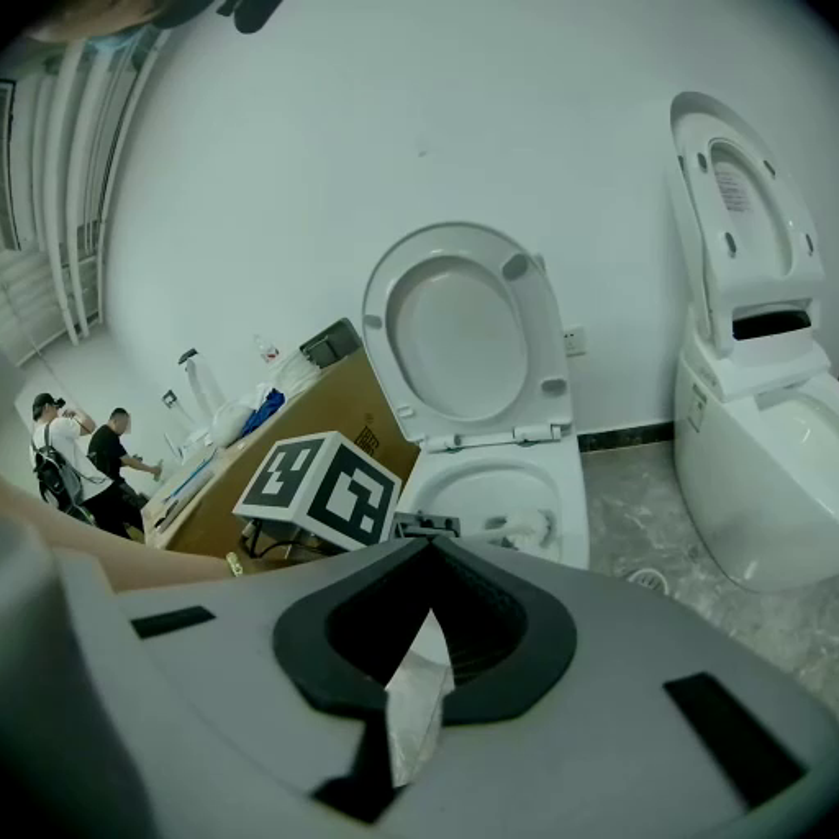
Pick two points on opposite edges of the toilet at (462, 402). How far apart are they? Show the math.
Physical size ≈ 34.5 cm
Opposite edges: (395, 413), (569, 387)
Size in the image = √((569 − 395)² + (413 − 387)²) = 176 px
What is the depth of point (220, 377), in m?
1.121
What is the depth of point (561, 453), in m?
0.431
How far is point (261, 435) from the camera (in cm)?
43.1
